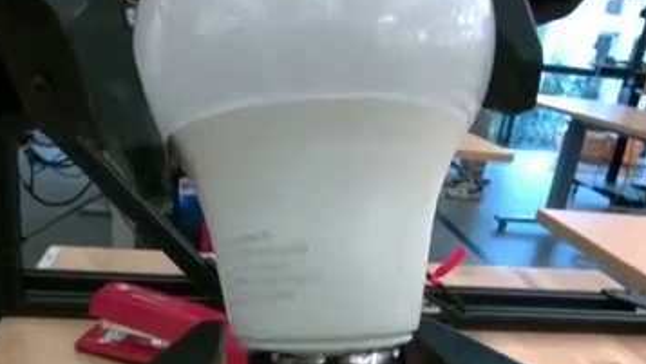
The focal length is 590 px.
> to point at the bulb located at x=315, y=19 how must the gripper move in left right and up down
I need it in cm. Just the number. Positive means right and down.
-0.5, -5.5
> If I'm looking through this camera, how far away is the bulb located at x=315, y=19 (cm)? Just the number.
7.9
